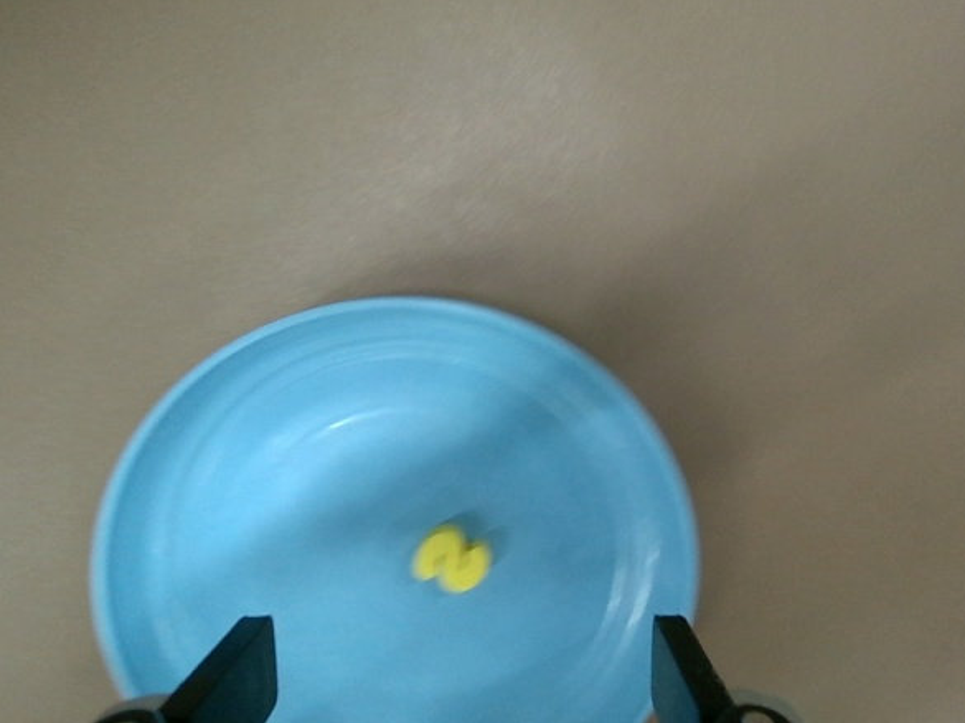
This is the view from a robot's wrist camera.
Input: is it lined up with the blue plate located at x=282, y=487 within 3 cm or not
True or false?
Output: false
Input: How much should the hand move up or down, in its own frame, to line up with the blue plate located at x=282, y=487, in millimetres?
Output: up by 23 mm
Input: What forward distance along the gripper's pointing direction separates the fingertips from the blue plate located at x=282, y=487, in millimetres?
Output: 55 mm
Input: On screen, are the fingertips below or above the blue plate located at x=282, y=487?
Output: below
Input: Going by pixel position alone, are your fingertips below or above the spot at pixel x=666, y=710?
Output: above
